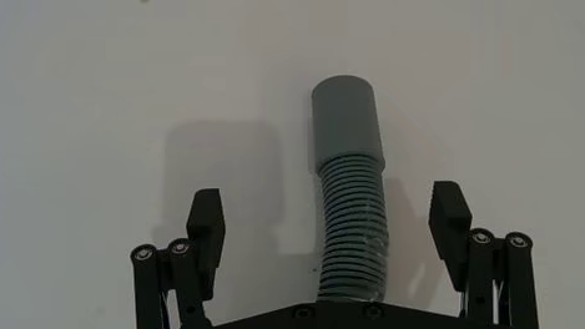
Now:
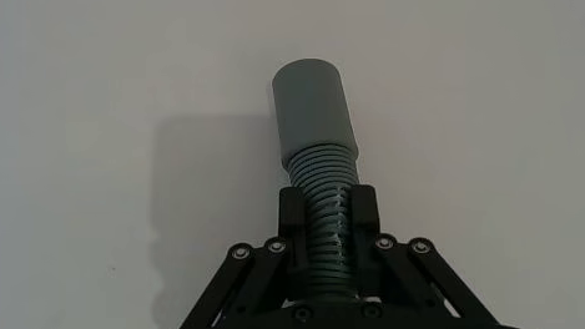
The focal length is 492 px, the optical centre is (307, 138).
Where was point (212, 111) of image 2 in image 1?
[248, 123]
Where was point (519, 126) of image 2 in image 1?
[528, 135]
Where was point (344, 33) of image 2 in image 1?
[367, 49]
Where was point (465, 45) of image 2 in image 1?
[478, 60]
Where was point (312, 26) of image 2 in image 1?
[337, 44]
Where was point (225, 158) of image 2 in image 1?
[261, 166]
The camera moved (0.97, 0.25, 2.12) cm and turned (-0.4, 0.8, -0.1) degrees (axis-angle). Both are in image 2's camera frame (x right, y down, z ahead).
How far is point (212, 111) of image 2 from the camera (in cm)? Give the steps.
Match in image 1: (248, 123)
Lens distortion: small
With the camera's turn undone = (248, 123) rotated by (0.4, -0.8, 0.1) degrees = (241, 119)
Parallax in x = 241 - 212 = 29 px
Pixels from centre = 241 - 307 = -66 px
Depth = (focal length * move right - pixels from centre * move ahead) / parallax = (492 * 0.97 - (-66) * 2.12) / 29 = (477.24 - (-139.92)) / 29 = 617.16 / 29 = 21.3 cm
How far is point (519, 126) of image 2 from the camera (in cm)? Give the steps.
Match in image 1: (528, 135)
Lens distortion: small
With the camera's turn undone = (528, 135) rotated by (0.4, -0.8, 0.1) degrees = (520, 132)
Parallax in y = 132 - 126 = 6 px, too small to triangulate
Depth ≈ 22.0 cm
